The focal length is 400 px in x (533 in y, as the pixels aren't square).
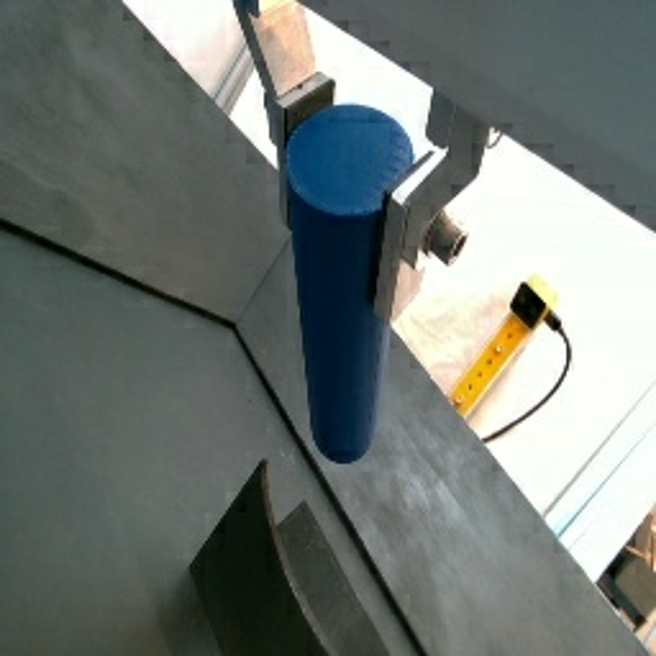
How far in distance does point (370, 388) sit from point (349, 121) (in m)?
0.08

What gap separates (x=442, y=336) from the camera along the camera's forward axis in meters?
0.65

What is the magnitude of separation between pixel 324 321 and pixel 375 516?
0.35m

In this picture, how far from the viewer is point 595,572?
1.704 ft

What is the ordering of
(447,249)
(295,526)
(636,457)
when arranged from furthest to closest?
(636,457) → (295,526) → (447,249)

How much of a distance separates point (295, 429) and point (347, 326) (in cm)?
36.5

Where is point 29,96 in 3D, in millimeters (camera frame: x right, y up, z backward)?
(-244, 148, -333)

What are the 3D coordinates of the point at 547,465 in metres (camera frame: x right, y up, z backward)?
(0.320, -0.142, -0.561)

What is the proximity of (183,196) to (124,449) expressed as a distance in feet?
0.90

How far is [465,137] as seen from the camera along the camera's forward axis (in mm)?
94

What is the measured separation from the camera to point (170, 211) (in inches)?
18.16

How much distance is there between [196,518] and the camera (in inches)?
11.21

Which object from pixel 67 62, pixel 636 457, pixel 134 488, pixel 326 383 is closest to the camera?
pixel 326 383

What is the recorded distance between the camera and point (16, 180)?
1.071 feet

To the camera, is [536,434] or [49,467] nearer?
[49,467]

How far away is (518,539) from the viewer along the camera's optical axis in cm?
45.7

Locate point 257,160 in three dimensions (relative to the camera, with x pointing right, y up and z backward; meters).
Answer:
(-0.093, 0.190, -0.593)

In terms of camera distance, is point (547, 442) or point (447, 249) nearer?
point (447, 249)

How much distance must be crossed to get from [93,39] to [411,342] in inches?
20.35

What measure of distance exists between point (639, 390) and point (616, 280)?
0.12m

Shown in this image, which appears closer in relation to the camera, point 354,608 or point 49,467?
point 49,467

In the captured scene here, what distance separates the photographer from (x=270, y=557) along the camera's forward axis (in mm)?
227

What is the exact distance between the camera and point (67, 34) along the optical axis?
1.179 feet
